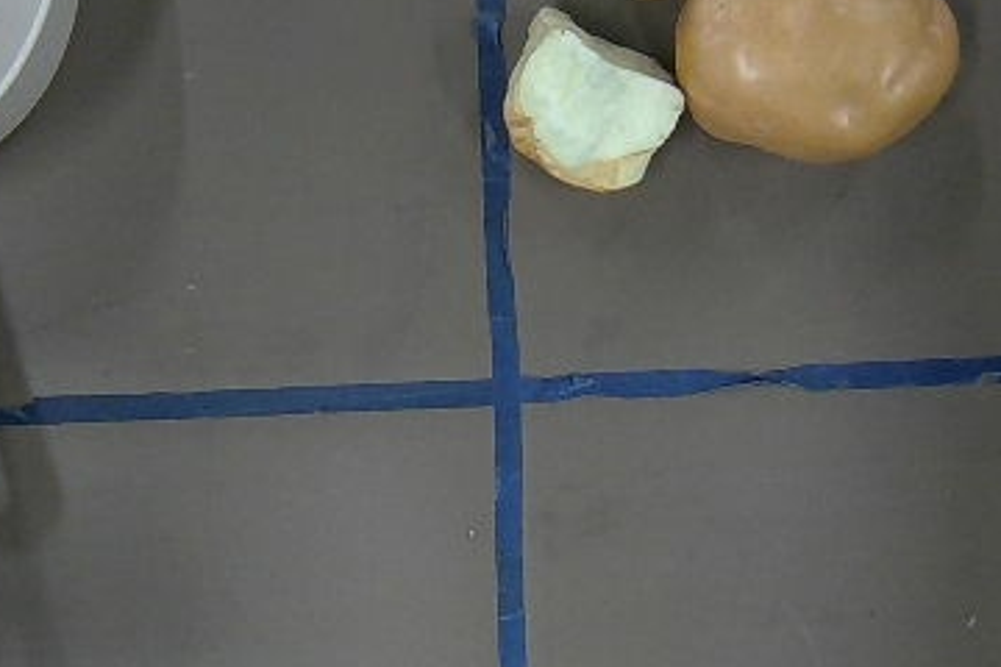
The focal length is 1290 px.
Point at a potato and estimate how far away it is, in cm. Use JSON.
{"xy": [813, 56], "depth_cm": 42.5}
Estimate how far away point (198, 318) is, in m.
0.47
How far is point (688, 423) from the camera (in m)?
0.48
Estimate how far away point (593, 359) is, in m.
0.47
